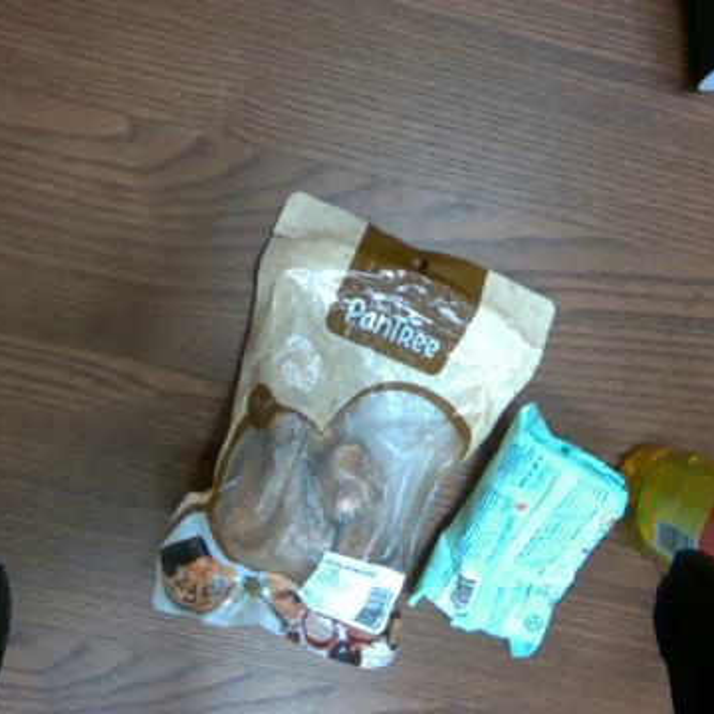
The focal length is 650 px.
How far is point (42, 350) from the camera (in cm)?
34.1
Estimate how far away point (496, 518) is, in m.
0.339
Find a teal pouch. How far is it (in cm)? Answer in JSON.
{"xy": [548, 502], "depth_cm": 33.7}
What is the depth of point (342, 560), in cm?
32.3
